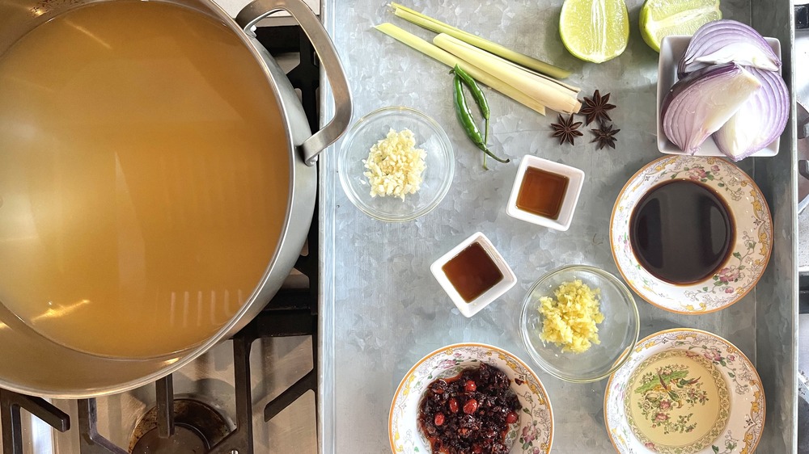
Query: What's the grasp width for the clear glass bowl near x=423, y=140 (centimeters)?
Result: Somewhere near 9.3 cm.
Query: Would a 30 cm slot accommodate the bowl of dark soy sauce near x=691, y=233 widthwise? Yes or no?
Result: Yes.
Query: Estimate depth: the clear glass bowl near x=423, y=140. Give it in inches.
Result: Looks like 20.0 in.
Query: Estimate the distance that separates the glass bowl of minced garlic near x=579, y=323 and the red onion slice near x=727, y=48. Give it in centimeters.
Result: Looks like 22.8 cm.
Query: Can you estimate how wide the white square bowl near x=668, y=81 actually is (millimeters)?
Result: Probably around 108 mm.
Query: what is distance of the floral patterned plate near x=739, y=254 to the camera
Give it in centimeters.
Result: About 50.0 cm.
